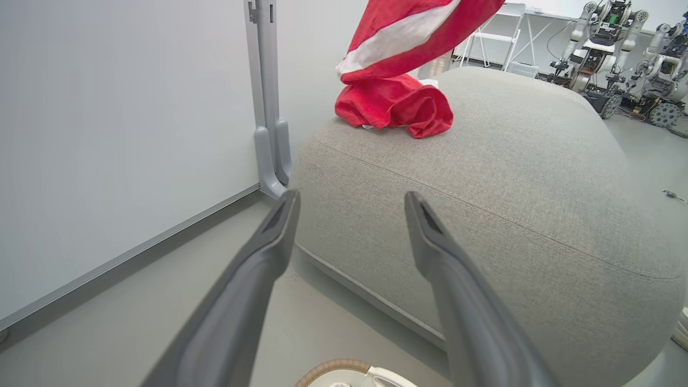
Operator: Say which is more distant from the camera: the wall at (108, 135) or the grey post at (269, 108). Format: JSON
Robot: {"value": "grey post"}
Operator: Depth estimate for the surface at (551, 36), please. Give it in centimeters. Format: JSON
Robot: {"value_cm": 236.1}
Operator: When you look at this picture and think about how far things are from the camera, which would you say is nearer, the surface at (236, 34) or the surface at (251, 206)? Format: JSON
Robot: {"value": "surface at (236, 34)"}
